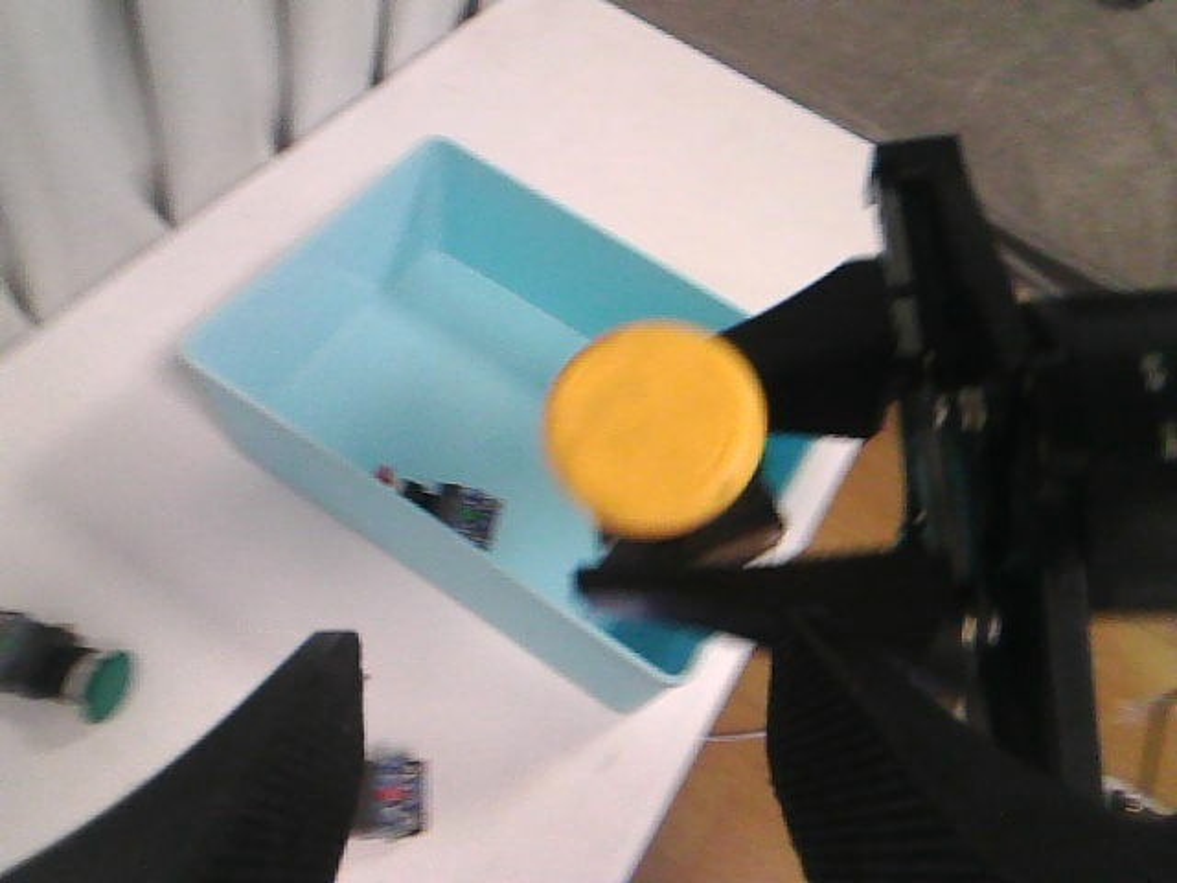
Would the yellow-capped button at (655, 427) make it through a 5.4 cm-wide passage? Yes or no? yes
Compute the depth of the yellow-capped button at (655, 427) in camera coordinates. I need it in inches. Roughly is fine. 6
